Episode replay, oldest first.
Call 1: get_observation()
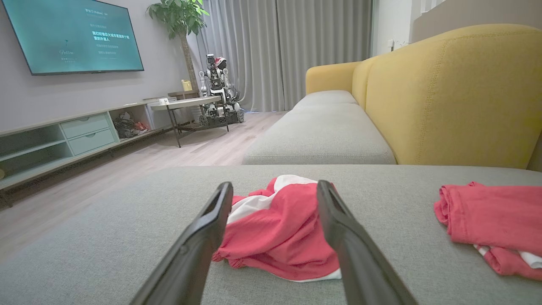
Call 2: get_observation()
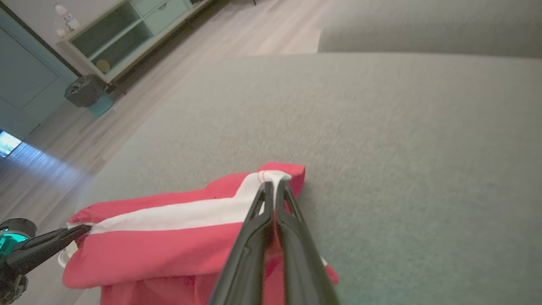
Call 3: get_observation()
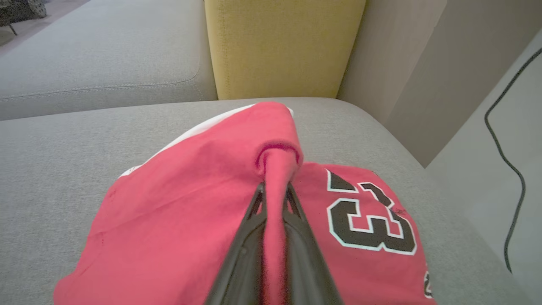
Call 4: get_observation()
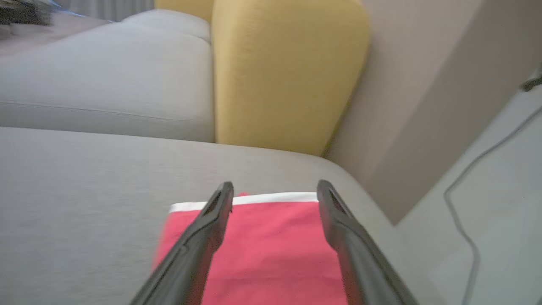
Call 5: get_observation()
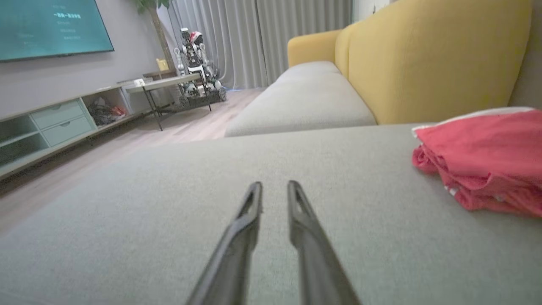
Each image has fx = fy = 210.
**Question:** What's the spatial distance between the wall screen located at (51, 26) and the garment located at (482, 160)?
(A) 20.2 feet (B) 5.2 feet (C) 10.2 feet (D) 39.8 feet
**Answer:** C

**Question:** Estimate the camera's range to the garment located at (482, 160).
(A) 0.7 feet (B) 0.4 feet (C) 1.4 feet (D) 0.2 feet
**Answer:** A

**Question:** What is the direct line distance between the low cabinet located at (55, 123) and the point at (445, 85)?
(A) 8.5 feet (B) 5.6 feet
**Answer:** A

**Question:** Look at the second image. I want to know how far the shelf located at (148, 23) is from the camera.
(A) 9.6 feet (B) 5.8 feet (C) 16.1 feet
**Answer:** B

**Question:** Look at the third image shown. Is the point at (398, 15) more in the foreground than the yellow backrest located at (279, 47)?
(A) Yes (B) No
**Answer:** A

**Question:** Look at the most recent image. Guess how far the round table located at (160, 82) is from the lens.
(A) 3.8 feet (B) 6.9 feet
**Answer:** B

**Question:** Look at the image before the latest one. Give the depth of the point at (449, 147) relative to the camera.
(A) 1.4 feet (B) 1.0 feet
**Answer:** A

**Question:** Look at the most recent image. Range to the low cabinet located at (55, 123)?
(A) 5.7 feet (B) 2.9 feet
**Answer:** A

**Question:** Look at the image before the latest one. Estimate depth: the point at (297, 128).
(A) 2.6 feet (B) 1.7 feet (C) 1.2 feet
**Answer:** B

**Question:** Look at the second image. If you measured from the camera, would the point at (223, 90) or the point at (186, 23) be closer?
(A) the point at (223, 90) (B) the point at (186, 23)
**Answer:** A

